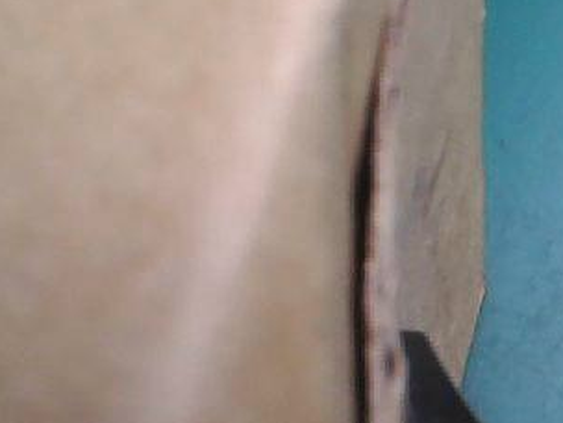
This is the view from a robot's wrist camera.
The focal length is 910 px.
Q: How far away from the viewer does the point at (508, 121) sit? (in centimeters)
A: Depth: 26.3cm.
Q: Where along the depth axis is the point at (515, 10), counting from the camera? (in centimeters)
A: Looks like 27.6cm.
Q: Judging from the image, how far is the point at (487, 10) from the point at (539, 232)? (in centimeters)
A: 7.4cm or so.
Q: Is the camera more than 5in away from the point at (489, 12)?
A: yes
